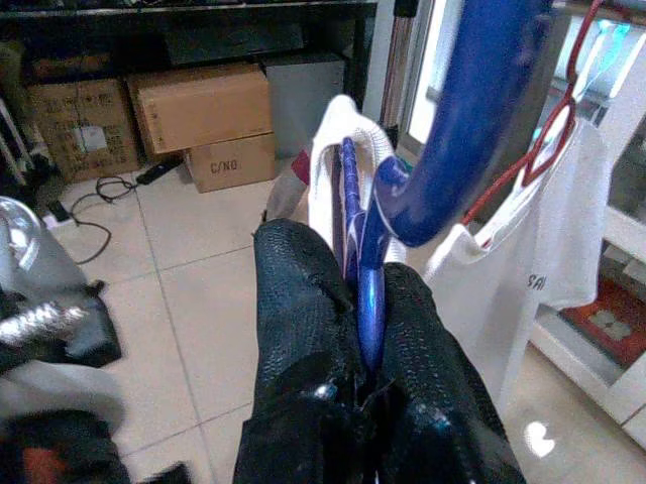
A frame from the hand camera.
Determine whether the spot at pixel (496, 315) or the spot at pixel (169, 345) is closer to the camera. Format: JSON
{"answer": "spot at pixel (496, 315)"}
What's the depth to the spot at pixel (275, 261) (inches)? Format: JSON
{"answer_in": 3.0}
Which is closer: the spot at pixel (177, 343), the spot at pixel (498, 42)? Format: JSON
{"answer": "spot at pixel (498, 42)"}
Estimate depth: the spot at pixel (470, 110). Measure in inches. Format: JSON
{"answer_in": 1.9}
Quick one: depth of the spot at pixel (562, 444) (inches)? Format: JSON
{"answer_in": 34.8}
